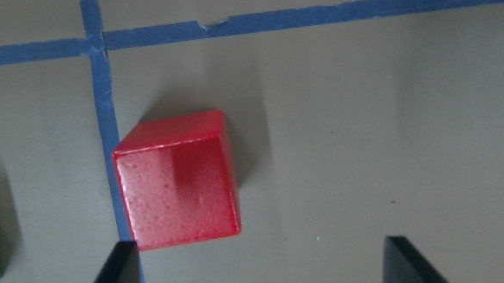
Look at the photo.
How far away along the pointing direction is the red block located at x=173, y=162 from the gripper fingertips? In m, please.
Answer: 0.017 m
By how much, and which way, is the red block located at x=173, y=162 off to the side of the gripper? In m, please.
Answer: Left by 0.036 m
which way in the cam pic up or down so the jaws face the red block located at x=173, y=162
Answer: Up
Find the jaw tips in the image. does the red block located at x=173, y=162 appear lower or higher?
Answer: Higher
